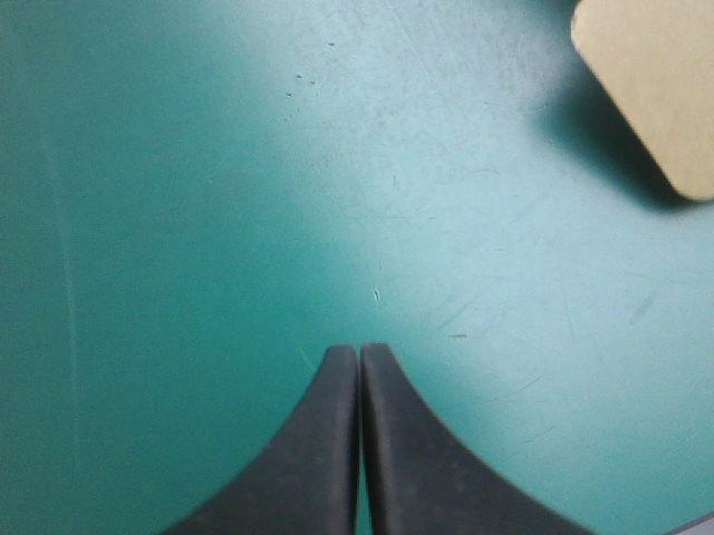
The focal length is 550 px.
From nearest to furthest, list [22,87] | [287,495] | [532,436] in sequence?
1. [287,495]
2. [532,436]
3. [22,87]

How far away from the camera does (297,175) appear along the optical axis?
33.2 centimetres

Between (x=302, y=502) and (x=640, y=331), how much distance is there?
0.895 feet

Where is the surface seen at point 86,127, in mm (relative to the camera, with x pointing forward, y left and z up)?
(358, 171, 73)

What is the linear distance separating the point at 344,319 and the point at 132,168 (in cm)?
16.5

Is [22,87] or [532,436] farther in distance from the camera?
[22,87]

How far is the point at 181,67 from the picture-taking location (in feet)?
1.176

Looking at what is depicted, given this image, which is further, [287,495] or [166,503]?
[166,503]

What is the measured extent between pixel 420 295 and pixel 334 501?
24.6 cm

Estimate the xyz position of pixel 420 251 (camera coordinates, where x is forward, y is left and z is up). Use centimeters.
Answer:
(31.3, -3.8, -0.6)

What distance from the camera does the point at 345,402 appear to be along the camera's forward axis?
91 mm

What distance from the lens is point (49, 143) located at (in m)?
0.360

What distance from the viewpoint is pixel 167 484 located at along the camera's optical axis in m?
0.306

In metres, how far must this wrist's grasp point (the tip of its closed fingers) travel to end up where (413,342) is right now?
0.187

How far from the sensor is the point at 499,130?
321 mm

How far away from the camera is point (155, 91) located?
0.357m

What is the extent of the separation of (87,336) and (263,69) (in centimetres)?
19.4

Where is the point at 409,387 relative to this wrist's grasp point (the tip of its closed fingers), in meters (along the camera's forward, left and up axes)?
(-0.026, -0.008, 0.006)

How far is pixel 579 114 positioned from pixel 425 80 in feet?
0.296

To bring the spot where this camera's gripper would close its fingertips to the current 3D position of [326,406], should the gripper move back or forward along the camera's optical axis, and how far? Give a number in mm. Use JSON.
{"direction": "back", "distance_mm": 30}

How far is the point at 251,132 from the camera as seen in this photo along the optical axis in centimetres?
34.2

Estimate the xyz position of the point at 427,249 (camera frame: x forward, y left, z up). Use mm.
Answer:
(312, -43, -5)

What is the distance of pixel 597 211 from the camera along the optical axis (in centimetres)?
30.4

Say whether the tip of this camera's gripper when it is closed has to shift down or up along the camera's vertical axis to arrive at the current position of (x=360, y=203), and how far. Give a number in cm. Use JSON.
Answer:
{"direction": "up", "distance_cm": 5.3}

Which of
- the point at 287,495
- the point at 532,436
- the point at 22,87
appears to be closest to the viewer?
the point at 287,495

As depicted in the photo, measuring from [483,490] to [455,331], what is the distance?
23.9cm

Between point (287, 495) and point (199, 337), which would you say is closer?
point (287, 495)
